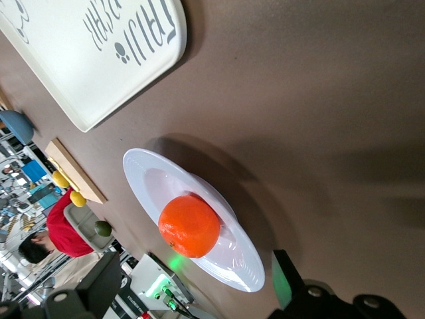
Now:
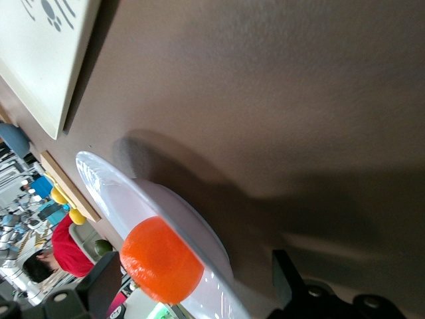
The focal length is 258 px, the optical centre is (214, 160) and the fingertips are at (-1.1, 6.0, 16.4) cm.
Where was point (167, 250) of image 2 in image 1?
[196, 218]
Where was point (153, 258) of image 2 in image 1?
[187, 224]
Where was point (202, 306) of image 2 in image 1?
[216, 263]
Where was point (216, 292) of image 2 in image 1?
[228, 251]
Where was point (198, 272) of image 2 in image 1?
[216, 234]
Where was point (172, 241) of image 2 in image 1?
[202, 210]
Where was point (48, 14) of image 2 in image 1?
[119, 51]
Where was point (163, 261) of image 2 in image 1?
[195, 225]
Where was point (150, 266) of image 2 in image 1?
[184, 229]
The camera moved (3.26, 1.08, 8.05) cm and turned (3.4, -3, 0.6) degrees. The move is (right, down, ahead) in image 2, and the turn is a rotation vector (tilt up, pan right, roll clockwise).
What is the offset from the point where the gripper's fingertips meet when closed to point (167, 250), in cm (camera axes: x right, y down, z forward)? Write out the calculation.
Same point in image 1: (196, 218)
Lens distortion: small
Corrected for the turn = (196, 218) rotated by (-3.4, 3, -0.6) degrees = (210, 234)
Disparity in x = 210 - 167 = 43 px
Pixels from centre = 210 - 214 = -4 px
Depth = (focal length * move right - pixels from centre * move ahead) / disparity = (258 * 3.26 - (-4) * 8.05) / 43 = (841.08 - (-32.2)) / 43 = 873.28 / 43 = 20.3 cm
Right of the camera = (x - centre x) * depth / focal length = (167 - 214) * 20.3 / 258 = -3.7 cm
Down from the camera = (y - centre y) * depth / focal length = (250 - 160) * 20.3 / 258 = 7.1 cm
Offset = (right, down, depth) - fingertips = (-3.7, 7.1, 20.3) - (-1.1, 6.0, 16.4) = (-2.6, 1.1, 3.9) cm
Between the fingers? no
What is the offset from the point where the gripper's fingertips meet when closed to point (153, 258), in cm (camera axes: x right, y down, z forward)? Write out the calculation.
Same point in image 1: (187, 224)
Lens distortion: small
Corrected for the turn = (187, 224) rotated by (-3.4, 3, -0.6) degrees = (201, 240)
Disparity in x = 201 - 153 = 48 px
Pixels from centre = 201 - 214 = -13 px
Depth = (focal length * move right - pixels from centre * move ahead) / disparity = (258 * 3.26 - (-13) * 8.05) / 48 = (841.08 - (-104.65)) / 48 = 945.73 / 48 = 19.7 cm
Right of the camera = (x - centre x) * depth / focal length = (153 - 214) * 19.7 / 258 = -4.7 cm
Down from the camera = (y - centre y) * depth / focal length = (258 - 160) * 19.7 / 258 = 7.5 cm
Offset = (right, down, depth) - fingertips = (-4.7, 7.5, 19.7) - (-1.1, 6.0, 16.4) = (-3.6, 1.5, 3.3) cm
Between the fingers? no
